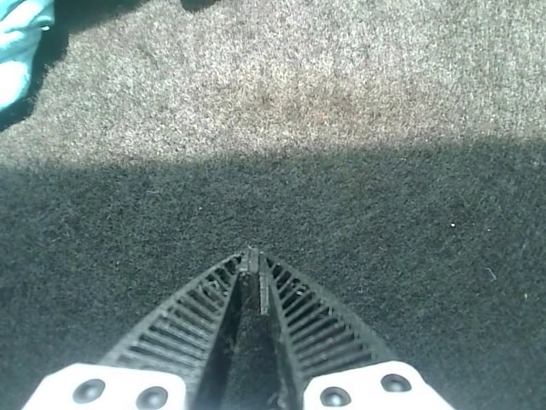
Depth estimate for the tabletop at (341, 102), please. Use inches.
Somewhere near 5.9 inches.

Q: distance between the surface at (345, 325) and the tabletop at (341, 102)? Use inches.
I get 3.5 inches.

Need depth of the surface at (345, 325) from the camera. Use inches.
About 3.7 inches.

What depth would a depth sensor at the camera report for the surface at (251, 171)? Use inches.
Maybe 5.9 inches.

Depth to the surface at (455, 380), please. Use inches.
5.2 inches or so.

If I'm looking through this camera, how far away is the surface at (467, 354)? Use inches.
Estimated at 5.3 inches.

